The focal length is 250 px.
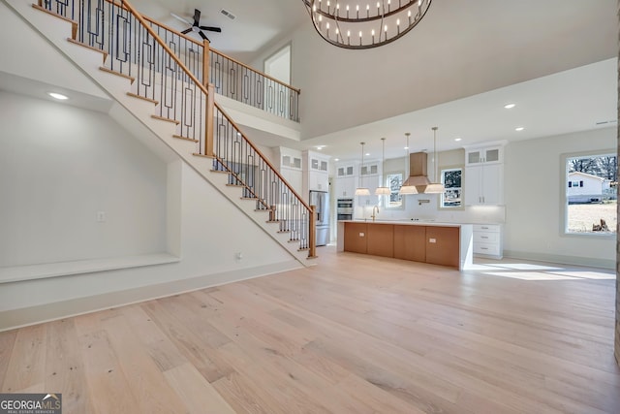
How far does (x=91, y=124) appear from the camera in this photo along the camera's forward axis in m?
3.42

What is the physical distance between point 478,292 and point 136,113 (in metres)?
5.01

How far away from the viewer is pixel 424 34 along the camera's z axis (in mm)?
4164

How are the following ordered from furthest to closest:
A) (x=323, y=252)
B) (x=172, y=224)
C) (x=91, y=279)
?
(x=323, y=252), (x=172, y=224), (x=91, y=279)

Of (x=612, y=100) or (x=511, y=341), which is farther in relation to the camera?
(x=612, y=100)

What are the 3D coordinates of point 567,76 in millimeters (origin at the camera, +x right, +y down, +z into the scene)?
(3219, -1637, 3166)

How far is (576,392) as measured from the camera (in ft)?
5.19

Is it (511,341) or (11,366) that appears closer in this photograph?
(11,366)

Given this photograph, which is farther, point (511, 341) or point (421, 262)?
point (421, 262)

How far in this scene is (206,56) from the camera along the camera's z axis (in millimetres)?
3951

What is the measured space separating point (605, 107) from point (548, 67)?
2071 mm

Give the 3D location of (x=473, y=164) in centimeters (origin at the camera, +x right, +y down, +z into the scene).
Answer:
(427, -112, 662)

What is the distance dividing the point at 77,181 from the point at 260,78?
17.7 ft

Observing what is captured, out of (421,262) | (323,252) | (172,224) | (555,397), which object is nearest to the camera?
(555,397)

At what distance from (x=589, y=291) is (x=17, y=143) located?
25.0 ft

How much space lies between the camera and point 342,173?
29.5 ft

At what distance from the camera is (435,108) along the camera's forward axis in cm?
413

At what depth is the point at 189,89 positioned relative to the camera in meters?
4.29

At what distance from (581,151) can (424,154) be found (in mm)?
3076

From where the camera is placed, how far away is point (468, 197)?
668cm

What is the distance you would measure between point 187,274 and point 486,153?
23.7 feet

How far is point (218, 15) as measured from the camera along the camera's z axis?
19.0 ft

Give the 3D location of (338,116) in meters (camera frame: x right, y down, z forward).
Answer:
(0.61, -1.93, 5.42)
